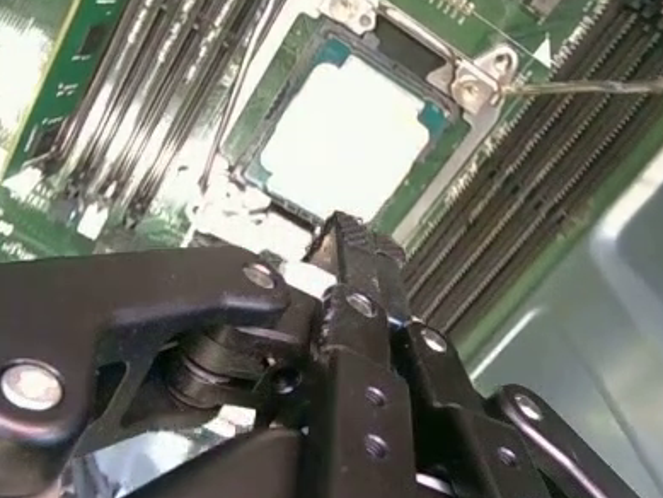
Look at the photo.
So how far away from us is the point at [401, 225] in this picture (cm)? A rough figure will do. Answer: 24
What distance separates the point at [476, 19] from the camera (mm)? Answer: 210
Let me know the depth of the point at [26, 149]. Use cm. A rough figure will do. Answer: 19
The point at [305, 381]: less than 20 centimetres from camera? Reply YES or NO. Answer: YES
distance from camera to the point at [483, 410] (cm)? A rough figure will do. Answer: 12
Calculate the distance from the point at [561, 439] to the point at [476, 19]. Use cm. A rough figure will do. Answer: 14
